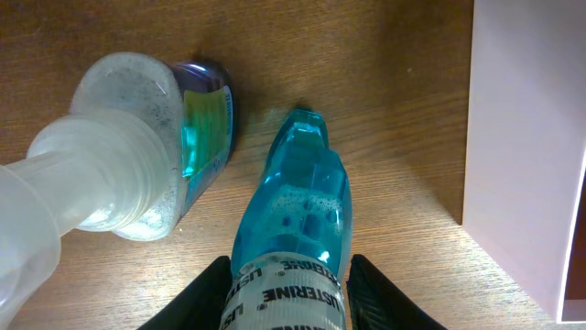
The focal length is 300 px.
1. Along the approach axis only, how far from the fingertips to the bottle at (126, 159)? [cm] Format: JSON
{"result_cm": 1.7}
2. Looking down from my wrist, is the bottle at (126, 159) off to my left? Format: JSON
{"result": true}
